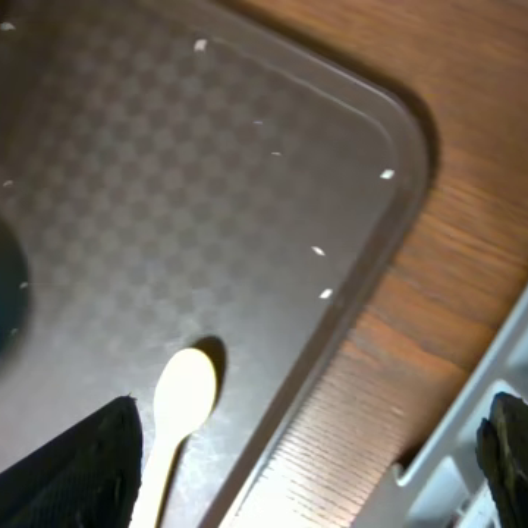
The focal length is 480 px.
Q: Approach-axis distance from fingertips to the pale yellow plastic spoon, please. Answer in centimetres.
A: 14.6 cm.
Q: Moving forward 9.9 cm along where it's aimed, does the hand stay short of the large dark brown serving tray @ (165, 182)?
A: Yes.
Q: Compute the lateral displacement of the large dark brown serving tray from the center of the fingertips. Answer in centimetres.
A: Left 8.5 cm.
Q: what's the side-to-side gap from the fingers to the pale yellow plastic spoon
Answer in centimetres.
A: Left 7.1 cm.
